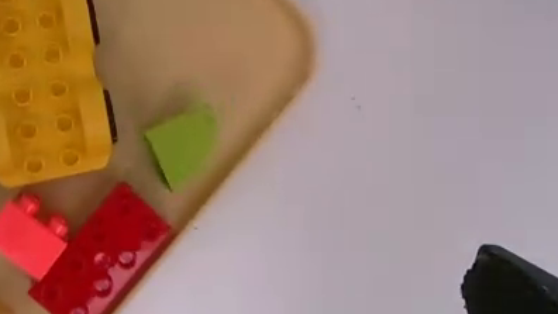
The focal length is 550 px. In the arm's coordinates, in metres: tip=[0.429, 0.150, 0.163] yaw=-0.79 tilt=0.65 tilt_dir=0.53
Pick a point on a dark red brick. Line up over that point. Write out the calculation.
Dark red brick: at (102, 258)
Spot straight below the gripper: (133, 209)
Error right in the image ≈ -0.013 m
Error up in the image ≈ -0.022 m
Image right, in the arm's axes = (cos(yaw), sin(yaw)) = (cos(-0.79), sin(-0.79)) = (0.704, -0.710)
Image up, in the arm's axes = (-sin(yaw), cos(yaw)) = (0.710, 0.704)
Move = error right × image right + error up × image up = -0.013 × (0.704, -0.710) + (-0.022) × (0.710, 0.704) = (-0.025, -0.006) m
Target = tip + move = (0.429, 0.150) + (-0.025, -0.006) = (0.404, 0.144) m
Length of the move = √((-0.025)² + (-0.006)²) = 0.026 m
Lined up to begin with (within 0.02 m)? 0.026 ≥ 0.02, so no
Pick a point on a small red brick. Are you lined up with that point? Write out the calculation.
Small red brick: at (28, 234)
Spot straight below the gripper: (133, 209)
Error right in the image ≈ -0.045 m
Error up in the image ≈ -0.009 m
Image right, in the arm's axes = (cos(yaw), sin(yaw)) = (cos(-0.79), sin(-0.79)) = (0.704, -0.710)
Image up, in the arm's axes = (-sin(yaw), cos(yaw)) = (0.710, 0.704)
Move = error right × image right + error up × image up = -0.045 × (0.704, -0.710) + (-0.009) × (0.710, 0.704) = (-0.038, 0.026) m
Target = tip + move = (0.429, 0.150) + (-0.038, 0.026) = (0.391, 0.176) m
Length of the move = √((-0.038)² + 0.026²) = 0.046 m
Lined up (within 0.02 m)? 0.046 ≥ 0.02, so no
